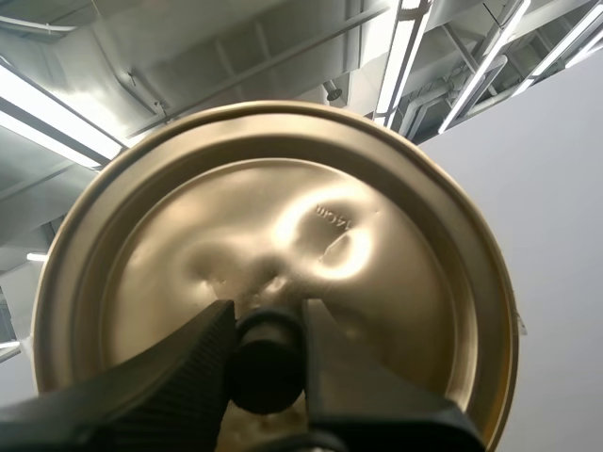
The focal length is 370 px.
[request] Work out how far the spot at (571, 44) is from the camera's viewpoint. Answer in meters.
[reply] around 2.787 m
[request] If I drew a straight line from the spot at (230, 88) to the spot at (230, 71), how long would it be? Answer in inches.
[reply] around 4.9 in
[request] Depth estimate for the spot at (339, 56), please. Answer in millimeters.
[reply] around 2207 mm
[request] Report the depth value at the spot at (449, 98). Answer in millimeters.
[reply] around 3476 mm
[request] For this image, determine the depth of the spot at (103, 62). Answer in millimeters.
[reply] around 1743 mm
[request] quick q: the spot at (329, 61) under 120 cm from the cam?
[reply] no
